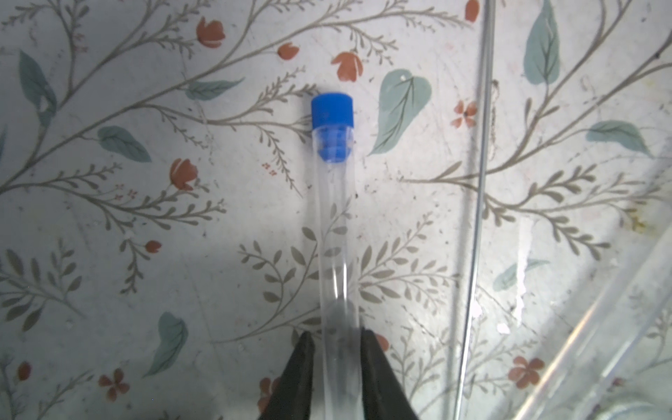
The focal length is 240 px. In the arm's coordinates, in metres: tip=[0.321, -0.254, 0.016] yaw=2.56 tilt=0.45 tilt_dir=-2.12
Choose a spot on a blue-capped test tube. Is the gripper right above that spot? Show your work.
Blue-capped test tube: at (344, 328)
Spot straight below the gripper: (334, 346)
Error right in the image ≈ 0.004 m
Error up in the image ≈ 0.006 m
Image right, in the arm's axes = (cos(yaw), sin(yaw)) = (cos(2.56), sin(2.56)) = (-0.836, 0.549)
Image up, in the arm's axes = (-sin(yaw), cos(yaw)) = (-0.549, -0.836)
Move = error right × image right + error up × image up = 0.004 × (-0.836, 0.549) + 0.006 × (-0.549, -0.836) = (-0.007, -0.003) m
Target = tip + move = (0.321, -0.254) + (-0.007, -0.003) = (0.314, -0.257) m
Length of the move = √((-0.007)² + (-0.003)²) = 0.008 m
Lined up (within 0.02 m)? 0.008 < 0.02, so yes
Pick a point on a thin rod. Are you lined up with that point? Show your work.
Thin rod: at (488, 27)
Spot straight below the gripper: (334, 346)
Error right in the image ≈ 0.061 m
Error up in the image ≈ 0.118 m
Image right, in the arm's axes = (cos(yaw), sin(yaw)) = (cos(2.56), sin(2.56)) = (-0.836, 0.549)
Image up, in the arm's axes = (-sin(yaw), cos(yaw)) = (-0.549, -0.836)
Move = error right × image right + error up × image up = 0.061 × (-0.836, 0.549) + 0.118 × (-0.549, -0.836) = (-0.116, -0.065) m
Target = tip + move = (0.321, -0.254) + (-0.116, -0.065) = (0.205, -0.319) m
Length of the move = √((-0.116)² + (-0.065)²) = 0.133 m
Lined up (within 0.02 m)? 0.133 ≥ 0.02, so no
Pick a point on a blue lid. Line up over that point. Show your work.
Blue lid: at (327, 117)
Spot straight below the gripper: (334, 346)
Error right in the image ≈ -0.003 m
Error up in the image ≈ 0.082 m
Image right, in the arm's axes = (cos(yaw), sin(yaw)) = (cos(2.56), sin(2.56)) = (-0.836, 0.549)
Image up, in the arm's axes = (-sin(yaw), cos(yaw)) = (-0.549, -0.836)
Move = error right × image right + error up × image up = -0.003 × (-0.836, 0.549) + 0.082 × (-0.549, -0.836) = (-0.043, -0.070) m
Target = tip + move = (0.321, -0.254) + (-0.043, -0.070) = (0.278, -0.324) m
Length of the move = √((-0.043)² + (-0.070)²) = 0.082 m
Lined up to begin with (within 0.02 m)? 0.082 ≥ 0.02, so no
